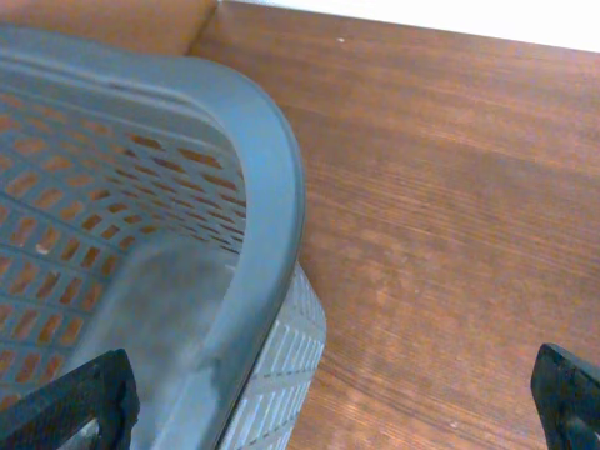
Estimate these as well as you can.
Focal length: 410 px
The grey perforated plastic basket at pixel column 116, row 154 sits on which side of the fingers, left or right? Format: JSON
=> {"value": "left"}
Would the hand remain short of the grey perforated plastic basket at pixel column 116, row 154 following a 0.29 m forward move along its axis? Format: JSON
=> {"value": false}
